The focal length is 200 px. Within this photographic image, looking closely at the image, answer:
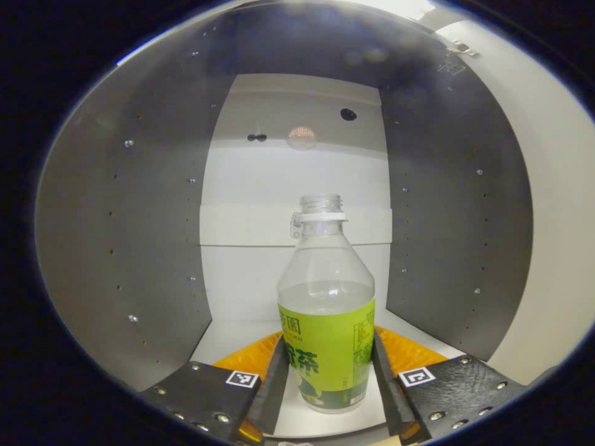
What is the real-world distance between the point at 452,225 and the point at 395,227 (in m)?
0.133

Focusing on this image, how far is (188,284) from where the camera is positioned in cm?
24.7

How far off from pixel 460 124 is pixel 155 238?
404mm

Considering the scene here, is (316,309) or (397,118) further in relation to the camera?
(397,118)

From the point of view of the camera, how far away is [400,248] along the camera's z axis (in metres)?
0.314

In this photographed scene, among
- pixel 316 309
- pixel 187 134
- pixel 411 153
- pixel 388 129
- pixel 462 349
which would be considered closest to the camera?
pixel 316 309

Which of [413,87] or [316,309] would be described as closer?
[316,309]

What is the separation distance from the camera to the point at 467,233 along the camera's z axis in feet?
0.562

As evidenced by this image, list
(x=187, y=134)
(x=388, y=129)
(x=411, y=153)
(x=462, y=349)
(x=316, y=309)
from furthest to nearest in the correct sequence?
1. (x=388, y=129)
2. (x=411, y=153)
3. (x=187, y=134)
4. (x=462, y=349)
5. (x=316, y=309)

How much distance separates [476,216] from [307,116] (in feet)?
1.185

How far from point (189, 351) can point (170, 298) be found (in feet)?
0.315

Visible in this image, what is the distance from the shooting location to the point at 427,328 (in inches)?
8.16

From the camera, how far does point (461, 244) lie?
0.180 m

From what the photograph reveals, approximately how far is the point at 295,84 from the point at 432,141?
334 millimetres

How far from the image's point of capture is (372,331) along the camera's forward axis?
3.79 inches

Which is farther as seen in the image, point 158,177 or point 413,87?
point 413,87

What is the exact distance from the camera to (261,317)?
1.037ft

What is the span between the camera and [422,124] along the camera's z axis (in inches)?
9.70

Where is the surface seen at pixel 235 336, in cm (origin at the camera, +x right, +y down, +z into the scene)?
(-10.4, 19.9, 25.5)

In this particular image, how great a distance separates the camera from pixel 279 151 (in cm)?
34.0

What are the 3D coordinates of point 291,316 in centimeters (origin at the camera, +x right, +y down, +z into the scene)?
(-0.5, 5.5, 9.3)

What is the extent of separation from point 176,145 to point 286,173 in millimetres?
193

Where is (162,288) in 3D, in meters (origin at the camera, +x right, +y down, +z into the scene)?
(-0.156, 0.081, 0.176)
